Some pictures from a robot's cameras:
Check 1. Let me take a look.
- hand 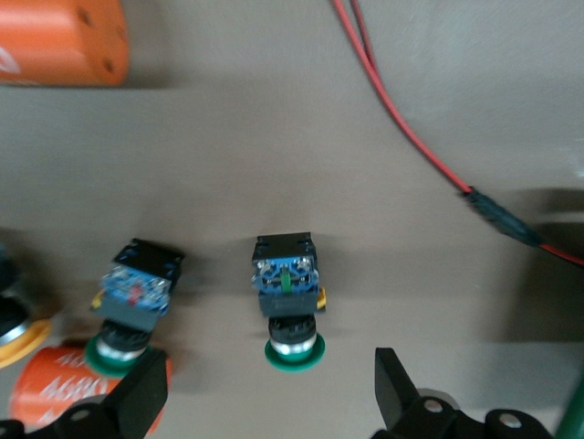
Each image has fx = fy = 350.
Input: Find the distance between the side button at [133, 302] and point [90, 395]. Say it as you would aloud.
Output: Seven centimetres.
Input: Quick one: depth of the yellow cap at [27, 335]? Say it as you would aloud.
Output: Twenty-two centimetres.
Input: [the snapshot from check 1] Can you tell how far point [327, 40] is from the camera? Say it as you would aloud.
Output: Seventeen centimetres.
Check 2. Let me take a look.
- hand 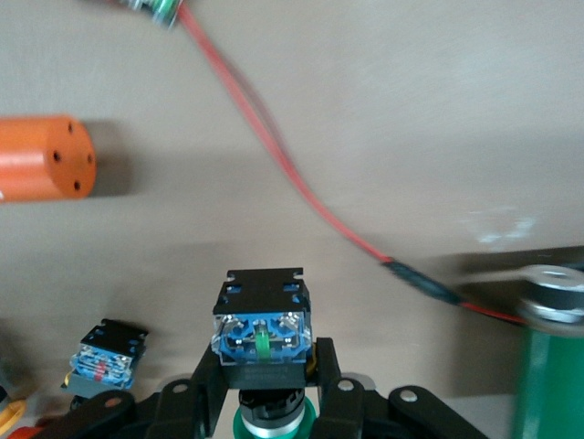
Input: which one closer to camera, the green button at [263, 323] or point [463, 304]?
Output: The green button at [263, 323].
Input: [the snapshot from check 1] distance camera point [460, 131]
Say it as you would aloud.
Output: Nineteen centimetres.
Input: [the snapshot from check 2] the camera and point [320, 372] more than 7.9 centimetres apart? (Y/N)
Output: Y.
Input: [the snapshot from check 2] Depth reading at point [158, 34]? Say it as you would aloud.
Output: Nineteen centimetres.
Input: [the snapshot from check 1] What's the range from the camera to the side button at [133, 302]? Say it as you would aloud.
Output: Twenty centimetres.
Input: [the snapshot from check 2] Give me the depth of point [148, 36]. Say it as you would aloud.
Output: Nineteen centimetres.
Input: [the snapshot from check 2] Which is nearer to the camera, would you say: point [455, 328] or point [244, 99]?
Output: Point [244, 99].
